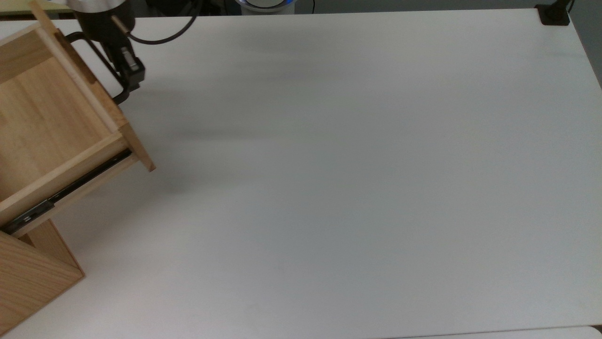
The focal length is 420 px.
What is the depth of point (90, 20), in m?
0.552
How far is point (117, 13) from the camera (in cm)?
55.9
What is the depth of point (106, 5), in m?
0.534
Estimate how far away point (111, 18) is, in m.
0.562
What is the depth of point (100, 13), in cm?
55.1
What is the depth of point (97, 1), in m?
0.524
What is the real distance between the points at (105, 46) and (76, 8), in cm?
8.5
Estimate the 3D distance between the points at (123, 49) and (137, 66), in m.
0.029
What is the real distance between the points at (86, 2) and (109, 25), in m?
0.046
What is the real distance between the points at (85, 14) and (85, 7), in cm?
2.4
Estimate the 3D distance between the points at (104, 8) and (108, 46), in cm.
8.7
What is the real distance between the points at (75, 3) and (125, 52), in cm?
9.8
